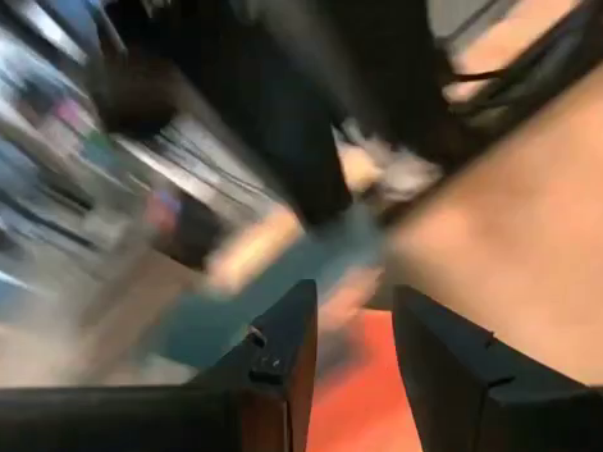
### Depth-wise, which is further back, the point at x=113, y=118 or the point at x=490, y=105?
the point at x=490, y=105

### Which has the larger distance to the camera, the point at x=548, y=49 or the point at x=292, y=283?
the point at x=292, y=283

### I'm checking: the point at x=356, y=343 further than 500 millimetres from the camera? Answer yes or no.
no

